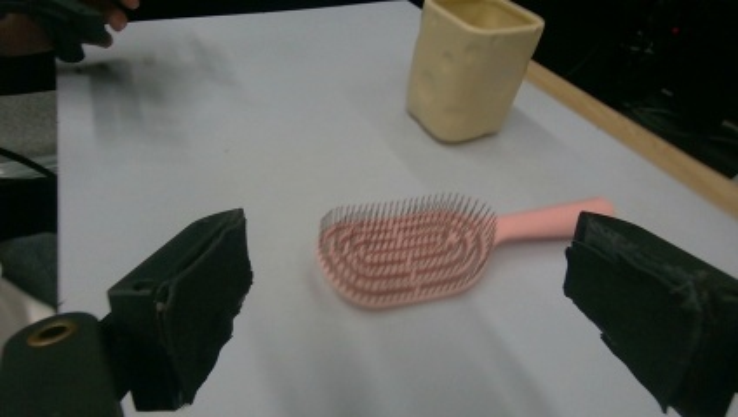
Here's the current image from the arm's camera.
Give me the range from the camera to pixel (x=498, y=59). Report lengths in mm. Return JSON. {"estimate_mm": 306}
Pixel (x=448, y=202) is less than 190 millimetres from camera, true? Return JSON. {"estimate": false}
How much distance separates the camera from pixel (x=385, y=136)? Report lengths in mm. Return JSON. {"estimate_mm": 369}
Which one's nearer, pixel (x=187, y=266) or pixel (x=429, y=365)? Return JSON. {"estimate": "pixel (x=187, y=266)"}
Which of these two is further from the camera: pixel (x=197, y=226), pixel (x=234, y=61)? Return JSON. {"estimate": "pixel (x=234, y=61)"}
